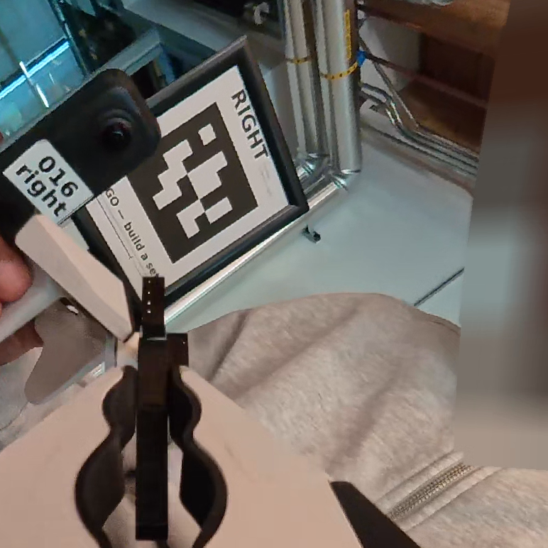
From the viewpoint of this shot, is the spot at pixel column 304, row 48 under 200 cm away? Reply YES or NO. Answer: NO
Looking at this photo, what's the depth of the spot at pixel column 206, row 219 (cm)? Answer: 85.6 cm
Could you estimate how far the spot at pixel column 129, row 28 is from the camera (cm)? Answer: 513.0 cm
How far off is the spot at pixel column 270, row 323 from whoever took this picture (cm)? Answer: 45.9 cm
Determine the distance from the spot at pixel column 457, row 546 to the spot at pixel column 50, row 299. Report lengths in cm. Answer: 25.0 cm
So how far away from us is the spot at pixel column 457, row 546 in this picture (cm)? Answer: 30.6 cm
